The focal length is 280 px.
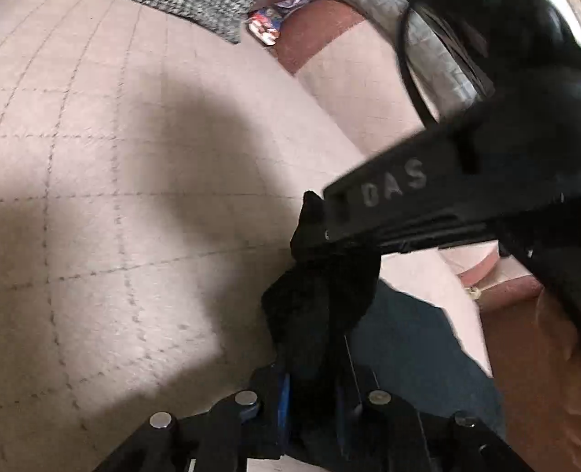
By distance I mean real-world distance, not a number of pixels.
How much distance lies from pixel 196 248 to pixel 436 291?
15.69 inches

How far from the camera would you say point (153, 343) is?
89 mm

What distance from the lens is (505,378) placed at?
20.73 inches

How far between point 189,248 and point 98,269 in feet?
0.15

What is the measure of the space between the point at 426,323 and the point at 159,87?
321 millimetres

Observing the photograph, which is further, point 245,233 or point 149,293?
point 245,233

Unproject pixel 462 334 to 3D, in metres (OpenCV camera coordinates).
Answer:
(0.311, 0.173, 0.416)

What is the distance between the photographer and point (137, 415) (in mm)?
70

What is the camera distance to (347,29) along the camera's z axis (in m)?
0.40

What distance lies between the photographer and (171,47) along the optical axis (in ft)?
0.64

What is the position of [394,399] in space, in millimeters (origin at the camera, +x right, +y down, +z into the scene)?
(30, 47, 68)

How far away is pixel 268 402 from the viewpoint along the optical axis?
0.240ft

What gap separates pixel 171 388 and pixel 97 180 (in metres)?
0.09

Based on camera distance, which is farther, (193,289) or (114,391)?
(193,289)

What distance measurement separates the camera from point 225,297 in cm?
12.5

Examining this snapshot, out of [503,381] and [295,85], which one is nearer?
[295,85]

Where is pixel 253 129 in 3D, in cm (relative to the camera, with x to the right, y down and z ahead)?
(-3.2, -8.8, 22.1)

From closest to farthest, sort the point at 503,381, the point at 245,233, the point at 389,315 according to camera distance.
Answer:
1. the point at 245,233
2. the point at 389,315
3. the point at 503,381

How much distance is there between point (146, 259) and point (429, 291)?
14.72 inches

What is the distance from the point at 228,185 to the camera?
165 mm

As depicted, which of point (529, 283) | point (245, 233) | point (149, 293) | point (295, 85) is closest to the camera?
point (149, 293)

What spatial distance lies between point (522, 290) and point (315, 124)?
808 millimetres

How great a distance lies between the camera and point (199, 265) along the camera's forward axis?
0.406 ft
